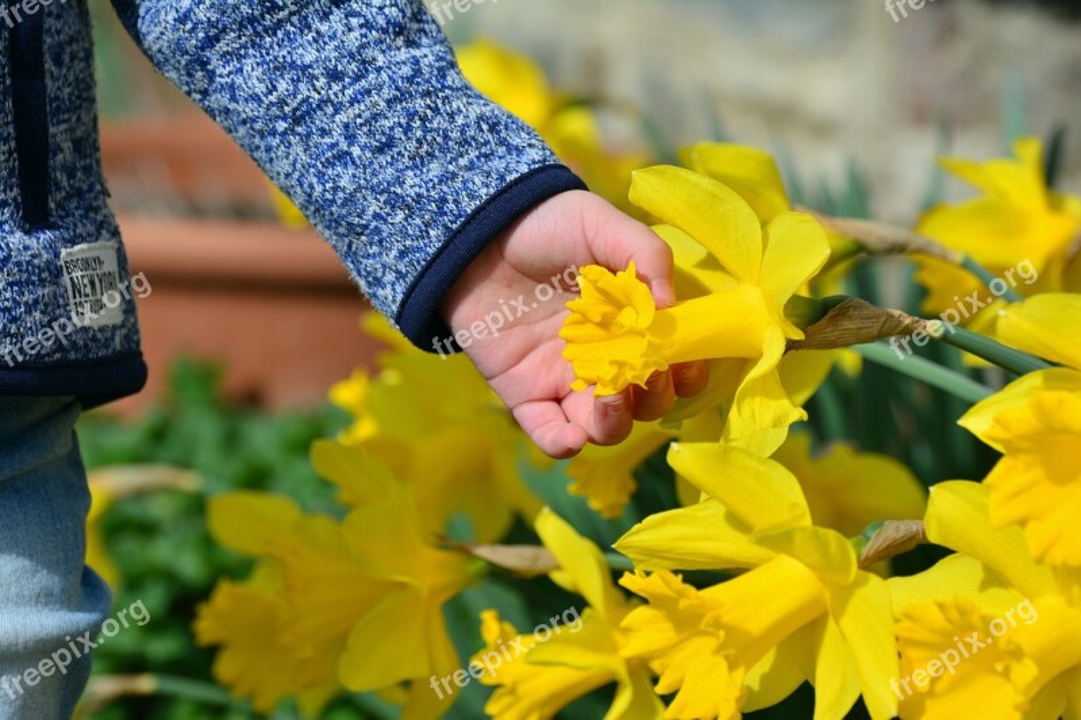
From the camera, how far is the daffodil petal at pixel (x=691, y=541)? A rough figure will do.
About 0.54 m.
